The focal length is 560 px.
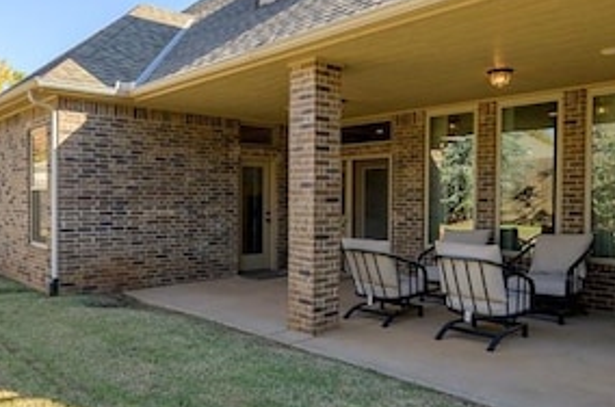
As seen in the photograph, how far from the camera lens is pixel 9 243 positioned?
957 centimetres

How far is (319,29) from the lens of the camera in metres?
5.27

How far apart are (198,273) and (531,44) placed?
6.18 meters

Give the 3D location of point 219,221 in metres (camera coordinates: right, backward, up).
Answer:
(-1.56, -9.75, -0.33)

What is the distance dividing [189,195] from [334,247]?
4.01m

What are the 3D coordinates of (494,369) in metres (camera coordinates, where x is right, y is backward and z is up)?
(1.58, -4.89, -1.41)

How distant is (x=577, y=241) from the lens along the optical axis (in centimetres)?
721

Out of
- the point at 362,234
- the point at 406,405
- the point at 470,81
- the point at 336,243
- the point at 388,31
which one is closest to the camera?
the point at 406,405

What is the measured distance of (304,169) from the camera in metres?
5.97

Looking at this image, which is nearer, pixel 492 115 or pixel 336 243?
pixel 336 243

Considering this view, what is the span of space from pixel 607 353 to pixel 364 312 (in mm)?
2667

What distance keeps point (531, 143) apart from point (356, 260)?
135 inches

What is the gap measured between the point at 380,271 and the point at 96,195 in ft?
14.4

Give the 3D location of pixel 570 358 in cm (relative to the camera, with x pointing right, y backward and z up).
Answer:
(237, -527, -141)

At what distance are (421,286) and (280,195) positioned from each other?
15.1 feet

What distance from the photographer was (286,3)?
23.9 feet

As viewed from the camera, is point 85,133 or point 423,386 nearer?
point 423,386

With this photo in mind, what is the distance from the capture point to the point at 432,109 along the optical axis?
9356 millimetres

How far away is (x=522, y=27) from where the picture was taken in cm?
501

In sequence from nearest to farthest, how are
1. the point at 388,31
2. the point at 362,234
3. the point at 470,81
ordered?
the point at 388,31
the point at 470,81
the point at 362,234

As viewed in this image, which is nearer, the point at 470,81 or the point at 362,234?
the point at 470,81

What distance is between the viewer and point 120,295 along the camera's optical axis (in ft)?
26.8

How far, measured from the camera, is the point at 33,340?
545 centimetres
